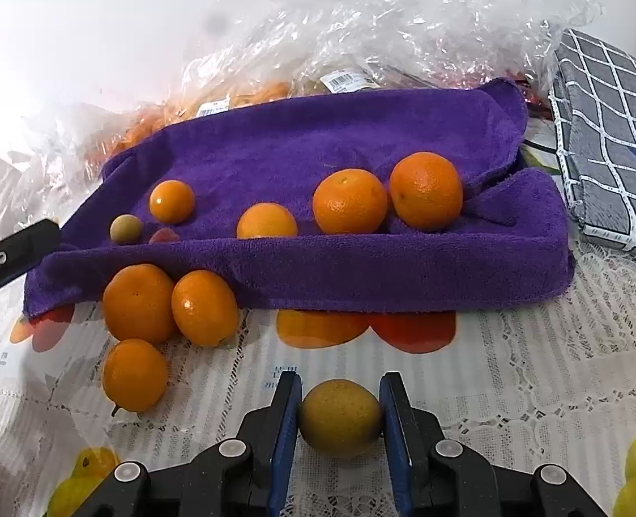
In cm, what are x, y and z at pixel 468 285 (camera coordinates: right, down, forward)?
(6.0, 1.0, 13.2)

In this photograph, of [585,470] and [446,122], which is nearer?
[585,470]

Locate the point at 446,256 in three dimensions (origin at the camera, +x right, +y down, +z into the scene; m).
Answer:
(0.049, -0.001, 0.128)

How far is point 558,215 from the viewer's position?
0.418ft

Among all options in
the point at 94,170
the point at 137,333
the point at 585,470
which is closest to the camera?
the point at 585,470

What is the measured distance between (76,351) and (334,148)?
9.39 inches

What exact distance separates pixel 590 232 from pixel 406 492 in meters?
0.165

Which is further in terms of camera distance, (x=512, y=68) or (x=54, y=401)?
(x=512, y=68)

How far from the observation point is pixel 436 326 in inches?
5.65

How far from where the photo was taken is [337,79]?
1.082 ft

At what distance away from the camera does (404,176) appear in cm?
16.9

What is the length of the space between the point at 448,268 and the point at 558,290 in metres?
0.057

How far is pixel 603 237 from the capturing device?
0.466 feet

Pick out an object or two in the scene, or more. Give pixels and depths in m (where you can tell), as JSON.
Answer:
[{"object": "yellow-green fruit", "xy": [341, 418], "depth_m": 0.096}, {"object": "lace-patterned tablecloth", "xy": [531, 390]}]

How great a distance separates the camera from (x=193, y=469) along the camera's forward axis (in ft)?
0.214

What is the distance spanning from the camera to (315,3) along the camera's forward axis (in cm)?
34.1

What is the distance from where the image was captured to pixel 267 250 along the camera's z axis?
5.80 inches

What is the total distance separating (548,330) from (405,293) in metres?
0.068
